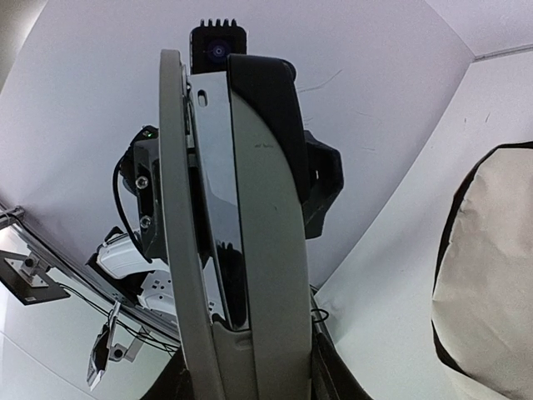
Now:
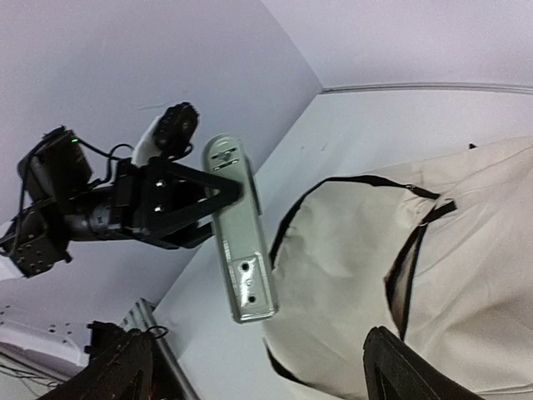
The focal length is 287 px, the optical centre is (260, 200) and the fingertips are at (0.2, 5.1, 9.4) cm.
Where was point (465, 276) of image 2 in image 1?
out of view
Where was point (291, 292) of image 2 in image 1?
[464, 272]
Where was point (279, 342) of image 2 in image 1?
[446, 327]
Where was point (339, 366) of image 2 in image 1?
[504, 357]
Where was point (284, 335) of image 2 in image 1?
[452, 318]
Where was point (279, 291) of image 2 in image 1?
[451, 270]
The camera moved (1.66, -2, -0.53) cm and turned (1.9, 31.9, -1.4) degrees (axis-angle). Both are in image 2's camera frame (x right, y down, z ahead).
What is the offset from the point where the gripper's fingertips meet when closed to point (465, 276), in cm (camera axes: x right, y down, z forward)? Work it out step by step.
In image 1: out of view, so can't triangulate
Depth by eye ≈ 20.4 cm
Right of the camera ≈ 18.1 cm
Down from the camera ≈ 6.7 cm
From the fingertips = (right, down, depth) - fingertips = (18.1, 6.7, 20.4) - (0.2, 5.1, 9.4) = (17.9, 1.6, 11.0) cm
Would the fingertips close on that exact spot? no
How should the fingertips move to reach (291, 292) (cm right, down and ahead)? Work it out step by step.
In image 1: (464, 272)
Lens distortion: too large to triangulate
Depth by eye ≈ 34.4 cm
Right of the camera ≈ 3.9 cm
Down from the camera ≈ 11.5 cm
From the fingertips = (right, down, depth) - fingertips = (3.9, 11.5, 34.4) - (0.2, 5.1, 9.4) = (3.7, 6.4, 25.0) cm
Would the fingertips close on that exact spot? no
